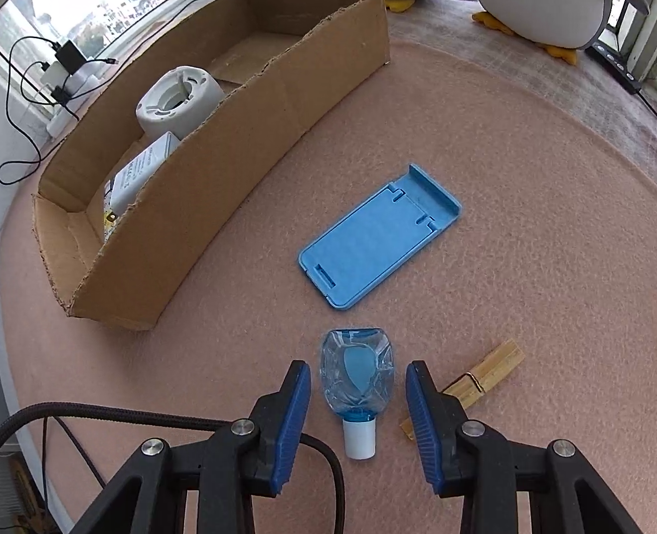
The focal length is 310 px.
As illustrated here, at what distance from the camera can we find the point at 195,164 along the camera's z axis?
0.13 metres

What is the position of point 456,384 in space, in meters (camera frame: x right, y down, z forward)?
(0.050, 0.046, 0.109)

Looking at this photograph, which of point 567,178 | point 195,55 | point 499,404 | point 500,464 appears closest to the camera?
point 500,464

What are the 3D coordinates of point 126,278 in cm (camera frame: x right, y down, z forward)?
(-9.8, 0.4, 12.7)

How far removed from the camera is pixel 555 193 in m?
0.13

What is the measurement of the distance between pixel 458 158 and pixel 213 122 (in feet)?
0.41

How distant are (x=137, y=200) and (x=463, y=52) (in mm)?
243

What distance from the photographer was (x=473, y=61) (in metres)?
0.18

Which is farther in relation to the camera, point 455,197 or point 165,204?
point 455,197

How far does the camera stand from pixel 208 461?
6.0 centimetres

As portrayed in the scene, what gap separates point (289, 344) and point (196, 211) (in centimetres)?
8.0

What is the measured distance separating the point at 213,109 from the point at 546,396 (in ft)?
0.78

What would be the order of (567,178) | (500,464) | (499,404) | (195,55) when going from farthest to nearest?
(195,55), (567,178), (499,404), (500,464)

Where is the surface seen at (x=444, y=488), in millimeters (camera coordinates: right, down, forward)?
(27, 53, 57)

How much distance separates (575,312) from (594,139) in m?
0.13

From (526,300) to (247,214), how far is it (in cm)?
15.2

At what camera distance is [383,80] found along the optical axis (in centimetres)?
18.4

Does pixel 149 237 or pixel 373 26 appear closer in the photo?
pixel 149 237

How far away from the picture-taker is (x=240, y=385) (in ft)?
0.46

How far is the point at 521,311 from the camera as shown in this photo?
12.1 cm

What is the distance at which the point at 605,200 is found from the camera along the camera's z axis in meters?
0.12

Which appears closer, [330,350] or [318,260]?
[330,350]

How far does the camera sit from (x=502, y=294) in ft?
0.41
